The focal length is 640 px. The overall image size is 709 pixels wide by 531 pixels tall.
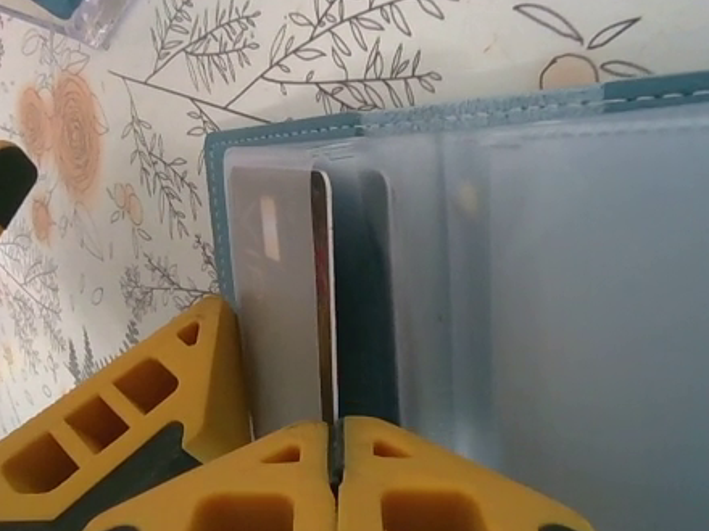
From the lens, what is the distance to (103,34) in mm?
183

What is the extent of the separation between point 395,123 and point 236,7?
5.6cm

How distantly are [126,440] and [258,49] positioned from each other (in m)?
0.084

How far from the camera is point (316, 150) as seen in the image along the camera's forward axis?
11.6 centimetres

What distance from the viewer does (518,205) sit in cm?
9.2

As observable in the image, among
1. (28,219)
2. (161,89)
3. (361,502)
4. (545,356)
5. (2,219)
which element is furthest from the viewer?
(28,219)

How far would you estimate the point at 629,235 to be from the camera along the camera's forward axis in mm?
82

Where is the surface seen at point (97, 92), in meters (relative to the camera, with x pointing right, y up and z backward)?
(-0.082, 0.055, -0.197)

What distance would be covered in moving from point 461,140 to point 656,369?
4.2 centimetres

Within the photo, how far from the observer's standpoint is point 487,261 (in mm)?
97

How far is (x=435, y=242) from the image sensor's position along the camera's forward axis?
0.103 m

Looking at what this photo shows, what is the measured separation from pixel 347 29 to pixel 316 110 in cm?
1.7

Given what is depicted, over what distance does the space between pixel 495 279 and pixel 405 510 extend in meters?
0.038

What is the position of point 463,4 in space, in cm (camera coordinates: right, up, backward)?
(1.7, 4.1, -9.7)

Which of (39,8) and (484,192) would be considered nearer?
(484,192)

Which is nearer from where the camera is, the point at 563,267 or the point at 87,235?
the point at 563,267

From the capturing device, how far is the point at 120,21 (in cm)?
17.8

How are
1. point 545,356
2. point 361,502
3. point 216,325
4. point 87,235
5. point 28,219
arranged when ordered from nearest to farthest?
1. point 361,502
2. point 545,356
3. point 216,325
4. point 87,235
5. point 28,219

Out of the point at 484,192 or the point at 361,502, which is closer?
the point at 361,502

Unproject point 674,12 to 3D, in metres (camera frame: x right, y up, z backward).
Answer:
(0.039, 0.031, -0.077)

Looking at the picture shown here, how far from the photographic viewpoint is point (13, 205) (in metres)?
0.195

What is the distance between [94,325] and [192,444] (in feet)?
0.433

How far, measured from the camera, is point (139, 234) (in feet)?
0.631
